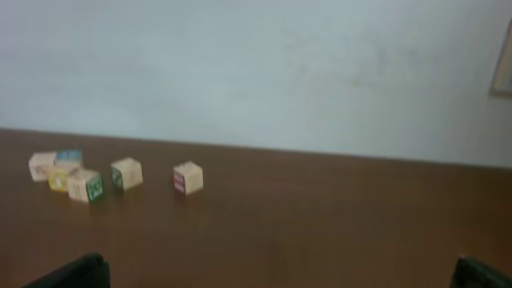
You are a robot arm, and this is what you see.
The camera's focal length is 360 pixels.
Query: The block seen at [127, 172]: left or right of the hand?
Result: left
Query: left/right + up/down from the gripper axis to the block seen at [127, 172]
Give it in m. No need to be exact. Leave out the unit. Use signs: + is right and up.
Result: [-0.21, -0.17]
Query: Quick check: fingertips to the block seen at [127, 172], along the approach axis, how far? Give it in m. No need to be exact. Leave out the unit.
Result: 0.36
